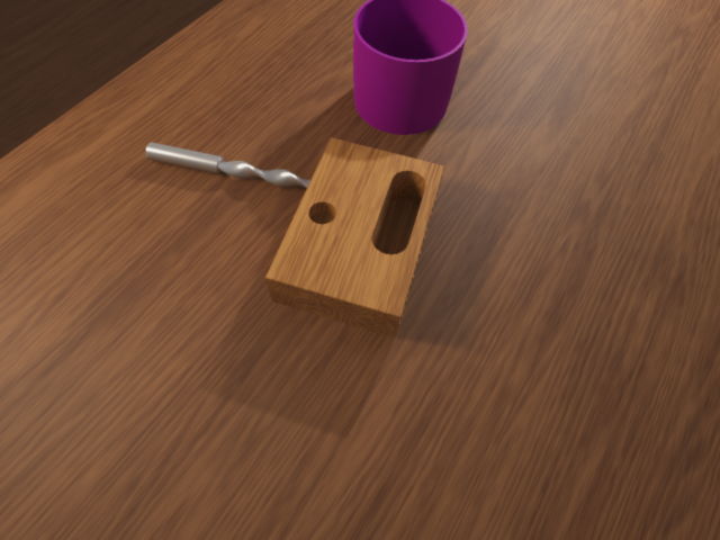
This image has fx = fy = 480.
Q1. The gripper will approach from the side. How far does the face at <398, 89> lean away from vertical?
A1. 1°

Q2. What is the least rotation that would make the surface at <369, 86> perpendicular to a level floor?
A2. 1°

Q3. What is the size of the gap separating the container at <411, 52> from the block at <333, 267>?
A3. 5 cm

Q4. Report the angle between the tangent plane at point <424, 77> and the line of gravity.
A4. 0°

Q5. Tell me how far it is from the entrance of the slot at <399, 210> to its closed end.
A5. 3 cm

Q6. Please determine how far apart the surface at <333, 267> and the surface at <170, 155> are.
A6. 15 cm

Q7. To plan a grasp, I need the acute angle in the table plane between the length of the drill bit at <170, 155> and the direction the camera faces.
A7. 80°

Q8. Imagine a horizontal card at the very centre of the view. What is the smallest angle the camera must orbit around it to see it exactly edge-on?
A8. 60°

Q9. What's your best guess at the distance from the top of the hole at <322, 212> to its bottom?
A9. 1 cm

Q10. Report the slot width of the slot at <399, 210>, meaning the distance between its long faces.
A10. 2 cm

